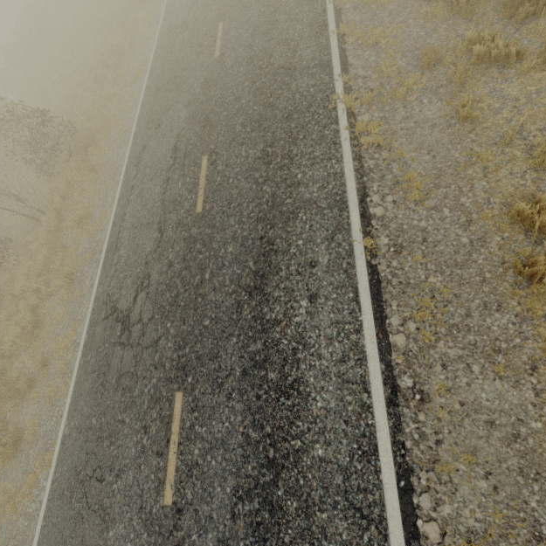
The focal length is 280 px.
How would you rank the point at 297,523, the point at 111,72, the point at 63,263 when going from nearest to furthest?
the point at 297,523
the point at 63,263
the point at 111,72

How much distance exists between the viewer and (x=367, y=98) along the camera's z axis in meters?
5.93

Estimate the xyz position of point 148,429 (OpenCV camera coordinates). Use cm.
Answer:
(-244, 306, 545)

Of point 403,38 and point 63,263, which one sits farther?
point 63,263

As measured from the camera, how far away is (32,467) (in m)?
6.87

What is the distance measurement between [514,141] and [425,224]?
75.3 inches

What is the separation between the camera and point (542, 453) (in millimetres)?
3317

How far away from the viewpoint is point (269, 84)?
741cm

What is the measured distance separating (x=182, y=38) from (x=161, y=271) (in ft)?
31.7

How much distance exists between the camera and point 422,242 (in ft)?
15.3

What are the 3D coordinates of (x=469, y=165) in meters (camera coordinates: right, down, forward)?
(3.34, -1.82, 4.76)

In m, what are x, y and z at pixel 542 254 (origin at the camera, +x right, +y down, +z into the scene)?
(3.77, -0.26, 3.94)

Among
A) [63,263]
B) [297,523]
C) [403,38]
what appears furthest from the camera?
[63,263]

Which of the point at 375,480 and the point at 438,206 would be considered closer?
the point at 375,480

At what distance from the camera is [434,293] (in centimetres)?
435

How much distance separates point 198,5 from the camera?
35.7 ft

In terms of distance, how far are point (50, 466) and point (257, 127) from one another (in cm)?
947

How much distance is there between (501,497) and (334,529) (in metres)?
2.09

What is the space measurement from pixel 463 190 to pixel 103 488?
8605 mm

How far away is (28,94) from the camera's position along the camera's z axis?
1824 cm

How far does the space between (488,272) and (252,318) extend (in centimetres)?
384

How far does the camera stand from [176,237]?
6960 mm
